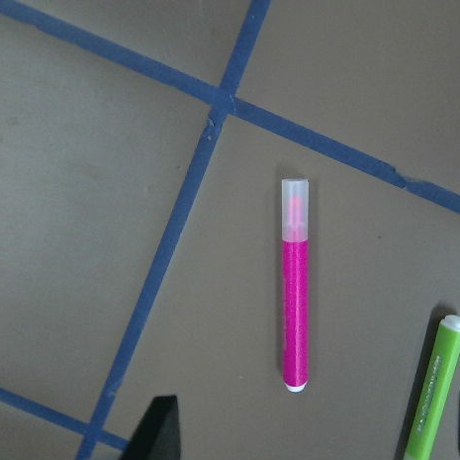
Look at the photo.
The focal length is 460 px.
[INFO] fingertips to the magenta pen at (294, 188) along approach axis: 112 mm
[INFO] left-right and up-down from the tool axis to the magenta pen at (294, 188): left 5 mm; up 74 mm
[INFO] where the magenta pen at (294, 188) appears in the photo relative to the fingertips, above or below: above
